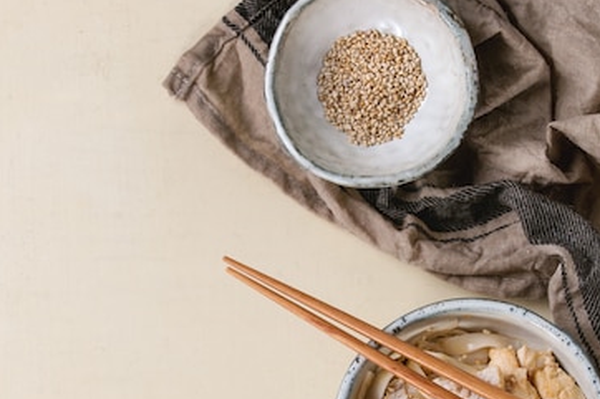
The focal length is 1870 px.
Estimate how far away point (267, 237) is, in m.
0.818
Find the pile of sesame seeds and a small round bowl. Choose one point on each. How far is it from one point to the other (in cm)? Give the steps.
Pile of sesame seeds: pixel (372, 86), depth ≈ 81.2 cm
Small round bowl: pixel (529, 338), depth ≈ 76.7 cm
Difference in the image plane ≈ 12.5 cm
Depth difference = 81.2 - 76.7 = 4.5 cm
Total distance = √(difference in the image plane² + depth difference²) = √(12.5² + 4.5²) = 13.3 cm
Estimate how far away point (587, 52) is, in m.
0.791
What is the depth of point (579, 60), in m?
0.794
